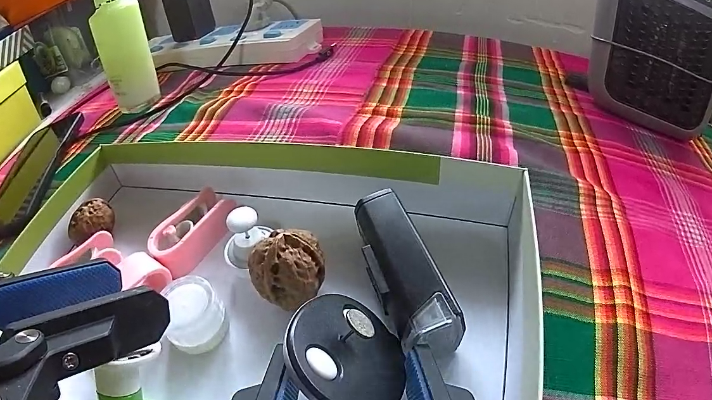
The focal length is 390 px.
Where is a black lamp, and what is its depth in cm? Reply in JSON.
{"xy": [407, 270], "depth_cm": 13.1}
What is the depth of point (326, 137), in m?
0.235
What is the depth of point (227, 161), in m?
0.188
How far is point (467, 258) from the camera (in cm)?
16.4
